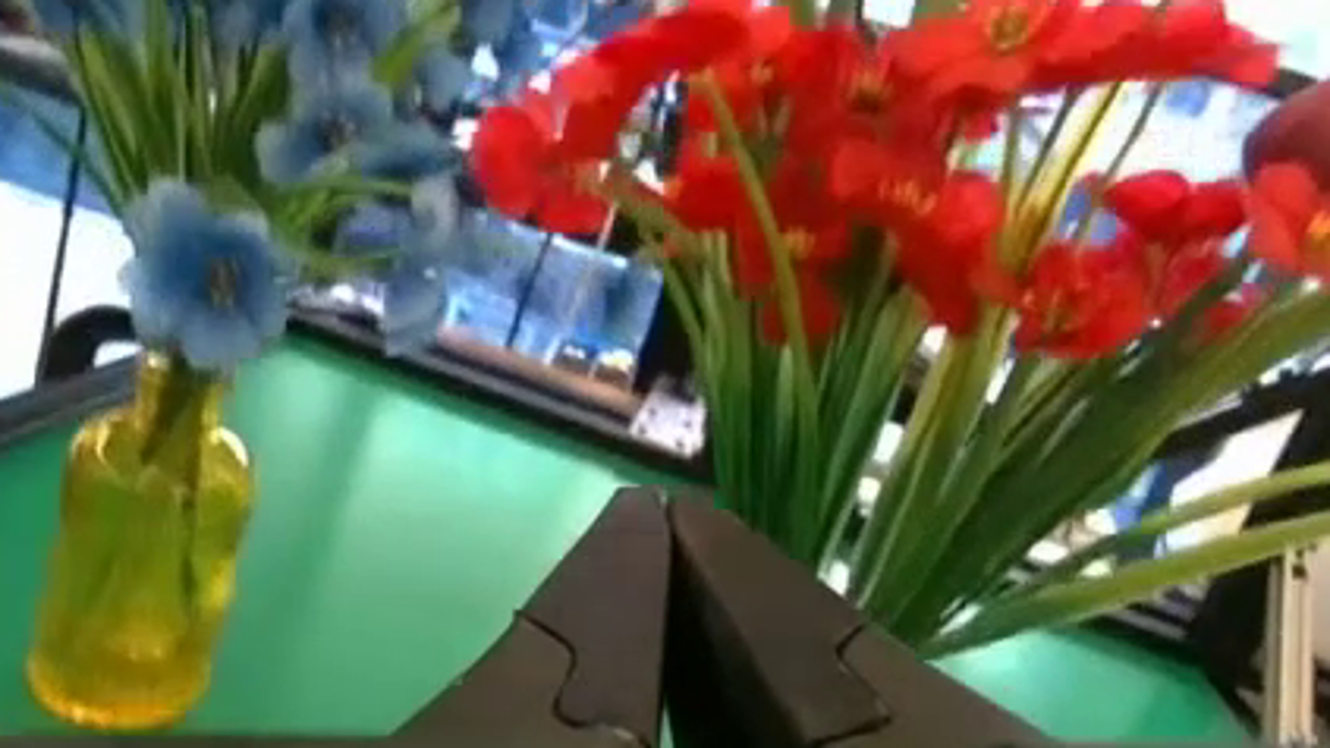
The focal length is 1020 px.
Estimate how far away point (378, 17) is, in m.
0.277
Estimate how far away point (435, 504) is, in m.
0.628
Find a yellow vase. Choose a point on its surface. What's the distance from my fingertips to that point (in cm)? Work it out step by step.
Where the fingertips would meet: pixel (665, 537), depth ~ 11.0 cm
Yellow vase: pixel (161, 482), depth ~ 34.7 cm
Forward = object depth - fingertip depth = 34.7 - 11.0 = 23.7 cm
Right of the fingertips ~ -15.0 cm
Down from the fingertips ~ 2.3 cm
Total distance = sqrt(forward**2 + right**2 + down**2) = sqrt(23.7**2 + (-15.0)**2 + 2.3**2) = 28.1 cm
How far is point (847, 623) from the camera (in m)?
0.073
